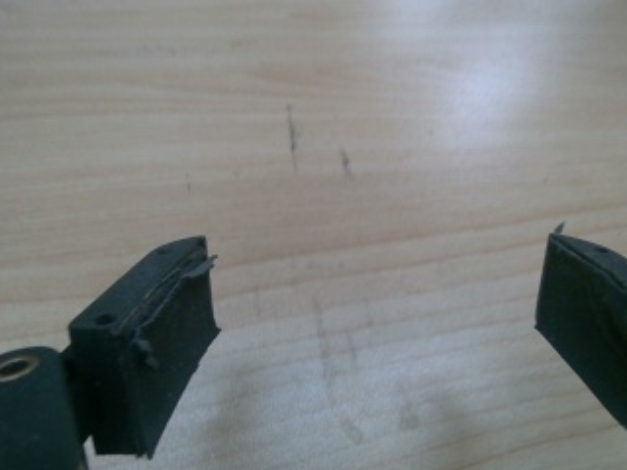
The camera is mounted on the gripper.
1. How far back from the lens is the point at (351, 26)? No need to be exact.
about 24 centimeters
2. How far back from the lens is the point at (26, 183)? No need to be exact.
about 17 centimeters
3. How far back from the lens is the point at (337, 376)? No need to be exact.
about 13 centimeters
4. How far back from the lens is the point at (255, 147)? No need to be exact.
about 18 centimeters
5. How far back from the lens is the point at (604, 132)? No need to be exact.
about 20 centimeters
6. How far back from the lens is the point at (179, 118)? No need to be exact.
about 19 centimeters
